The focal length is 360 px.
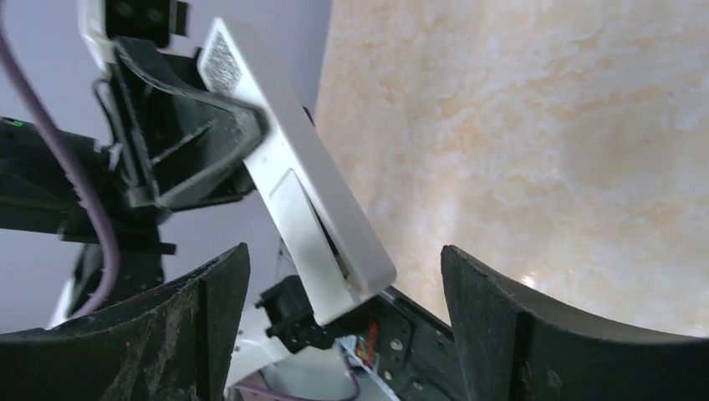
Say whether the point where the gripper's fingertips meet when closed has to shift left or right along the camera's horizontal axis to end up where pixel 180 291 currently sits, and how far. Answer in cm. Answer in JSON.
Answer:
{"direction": "left", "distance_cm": 4.1}

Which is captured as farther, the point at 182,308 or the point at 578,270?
the point at 578,270

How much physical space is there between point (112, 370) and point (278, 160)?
0.10 meters

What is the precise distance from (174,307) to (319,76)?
697mm

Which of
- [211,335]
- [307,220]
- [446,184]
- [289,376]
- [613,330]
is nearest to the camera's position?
[613,330]

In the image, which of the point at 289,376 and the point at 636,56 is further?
the point at 289,376

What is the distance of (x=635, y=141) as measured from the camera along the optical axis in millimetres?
273

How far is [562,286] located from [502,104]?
18.3 cm

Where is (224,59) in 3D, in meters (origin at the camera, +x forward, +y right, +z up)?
(0.170, -0.062, 0.068)

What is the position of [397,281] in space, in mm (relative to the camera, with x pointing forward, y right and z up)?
(484, 57, -106)

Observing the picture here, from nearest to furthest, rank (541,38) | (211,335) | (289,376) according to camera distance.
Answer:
(211,335), (541,38), (289,376)

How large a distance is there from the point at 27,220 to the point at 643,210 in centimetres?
44.1

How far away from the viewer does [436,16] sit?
1.448 feet

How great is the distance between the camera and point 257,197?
72.2 cm

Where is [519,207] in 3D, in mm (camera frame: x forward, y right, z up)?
(347, 159, -5)

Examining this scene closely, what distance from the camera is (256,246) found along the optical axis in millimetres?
752

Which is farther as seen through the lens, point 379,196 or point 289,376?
point 289,376

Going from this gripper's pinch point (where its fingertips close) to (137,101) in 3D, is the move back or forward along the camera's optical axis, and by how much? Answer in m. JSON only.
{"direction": "forward", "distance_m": 0.045}

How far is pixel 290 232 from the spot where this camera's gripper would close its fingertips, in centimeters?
2.6

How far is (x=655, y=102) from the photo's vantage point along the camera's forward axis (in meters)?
0.26

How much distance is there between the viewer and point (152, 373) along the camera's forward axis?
76mm

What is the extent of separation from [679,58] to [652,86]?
21 mm

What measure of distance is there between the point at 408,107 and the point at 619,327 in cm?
43.4

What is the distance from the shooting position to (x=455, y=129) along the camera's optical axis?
414 mm

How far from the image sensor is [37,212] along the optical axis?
246 mm

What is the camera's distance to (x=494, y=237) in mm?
368

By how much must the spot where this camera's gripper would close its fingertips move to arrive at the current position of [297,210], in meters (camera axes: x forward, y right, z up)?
(0.001, -0.020, 0.017)
